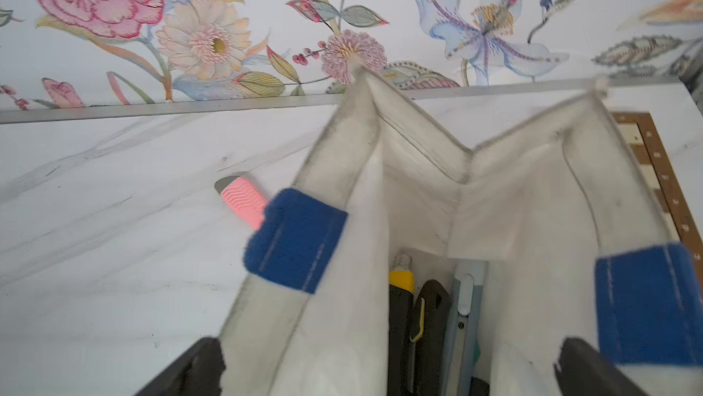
[INFO] gripper advance to level with the chequered board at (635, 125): 30.0 cm
[INFO] the white canvas pouch separation from fingertips: 7.5 cm
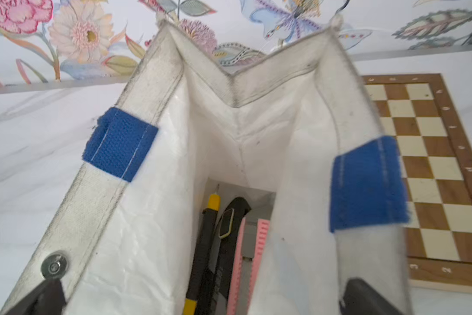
[INFO] gripper advance to level with the white canvas pouch: 13.5 cm
[INFO] the chequered board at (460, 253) separation from fingertips: 29.6 cm
